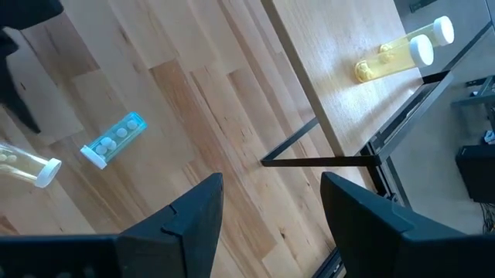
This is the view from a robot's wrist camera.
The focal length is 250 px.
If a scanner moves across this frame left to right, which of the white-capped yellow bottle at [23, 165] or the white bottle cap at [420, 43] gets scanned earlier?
The white-capped yellow bottle.
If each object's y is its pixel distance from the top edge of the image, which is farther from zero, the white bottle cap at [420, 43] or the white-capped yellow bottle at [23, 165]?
The white-capped yellow bottle.
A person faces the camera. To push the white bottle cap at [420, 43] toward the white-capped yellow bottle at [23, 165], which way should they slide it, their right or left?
Right.
